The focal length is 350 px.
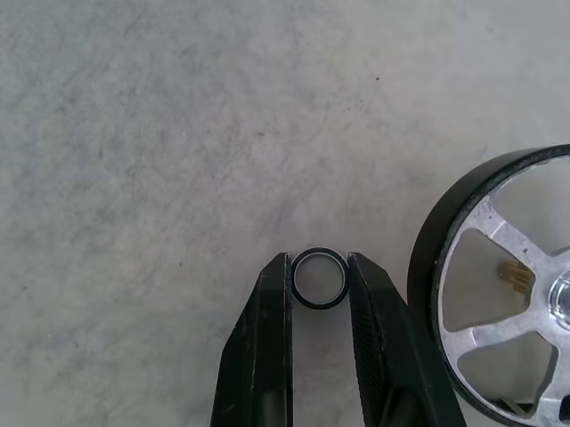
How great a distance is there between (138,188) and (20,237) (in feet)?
0.12

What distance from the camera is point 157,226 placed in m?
0.11

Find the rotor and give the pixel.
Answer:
(508, 294)

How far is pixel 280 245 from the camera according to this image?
0.11 meters

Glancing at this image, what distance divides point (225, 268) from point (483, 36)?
0.14 metres

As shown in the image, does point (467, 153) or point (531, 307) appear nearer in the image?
point (531, 307)

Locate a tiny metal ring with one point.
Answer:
(318, 278)

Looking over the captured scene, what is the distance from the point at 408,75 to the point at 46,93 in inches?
5.00

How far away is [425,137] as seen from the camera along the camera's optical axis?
0.417 ft

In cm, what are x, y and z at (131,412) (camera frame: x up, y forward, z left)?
(-5.9, 10.2, 4.4)

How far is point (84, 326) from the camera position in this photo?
0.342ft

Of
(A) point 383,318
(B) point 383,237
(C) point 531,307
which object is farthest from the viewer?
(B) point 383,237

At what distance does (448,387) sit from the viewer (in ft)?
0.20

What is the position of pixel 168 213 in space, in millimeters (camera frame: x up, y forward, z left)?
(0, 112, 36)

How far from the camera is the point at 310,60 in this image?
0.13m

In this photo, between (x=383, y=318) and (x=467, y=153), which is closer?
(x=383, y=318)

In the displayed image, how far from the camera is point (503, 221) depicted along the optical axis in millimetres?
105

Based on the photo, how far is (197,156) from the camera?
0.12m

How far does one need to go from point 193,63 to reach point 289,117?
0.04m
